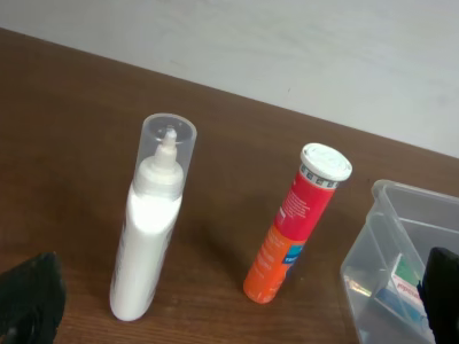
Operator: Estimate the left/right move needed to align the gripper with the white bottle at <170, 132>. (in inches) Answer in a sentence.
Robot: The side offset from the fingertips to the white bottle at <170, 132> works out to 1.6 in left.
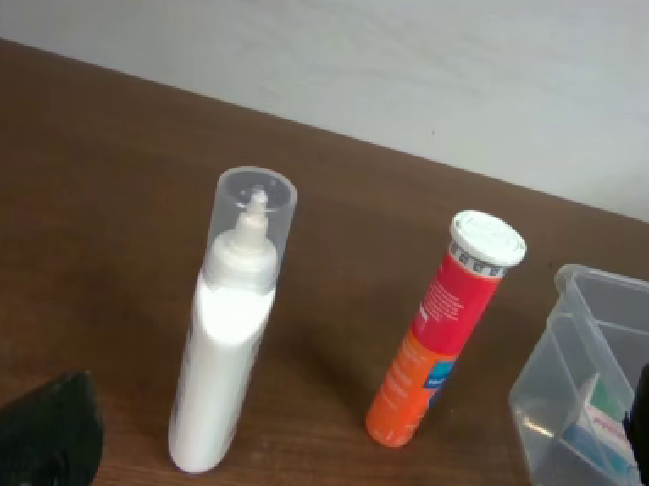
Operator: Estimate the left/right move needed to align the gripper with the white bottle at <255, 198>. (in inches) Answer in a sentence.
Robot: The side offset from the fingertips to the white bottle at <255, 198> works out to 1.6 in left.
